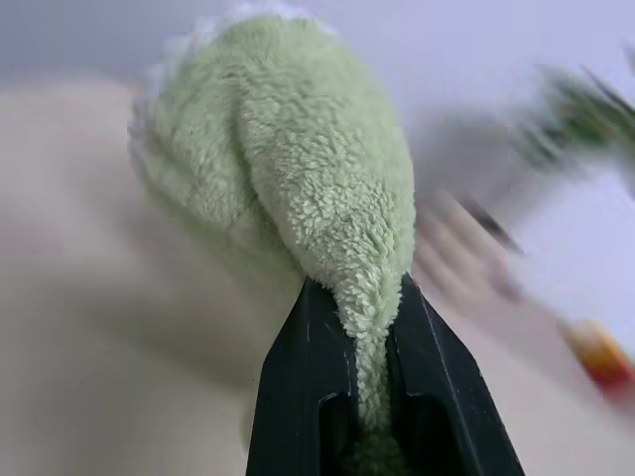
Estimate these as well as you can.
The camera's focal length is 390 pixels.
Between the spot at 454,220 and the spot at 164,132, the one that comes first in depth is the spot at 164,132.
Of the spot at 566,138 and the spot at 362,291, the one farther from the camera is the spot at 566,138.
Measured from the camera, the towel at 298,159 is 8 cm away.
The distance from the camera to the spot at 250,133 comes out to 8 cm.
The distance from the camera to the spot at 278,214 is 8 cm.
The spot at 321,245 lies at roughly 7 cm from the camera.
